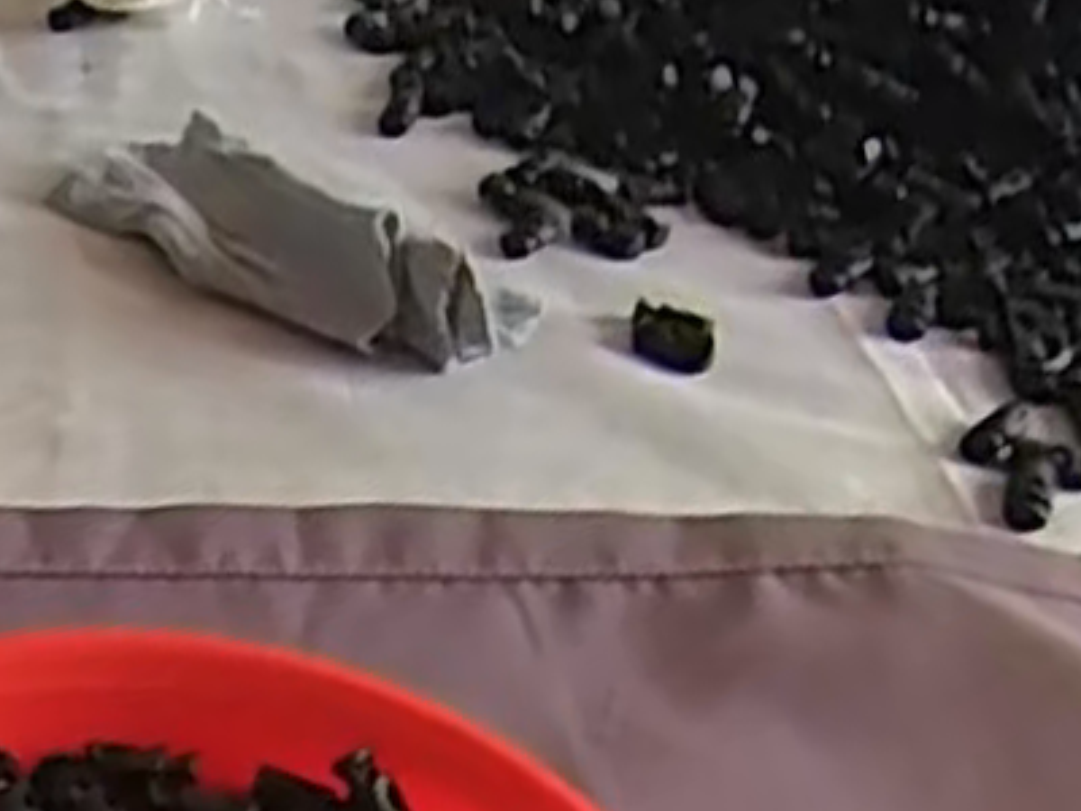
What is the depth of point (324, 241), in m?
0.65
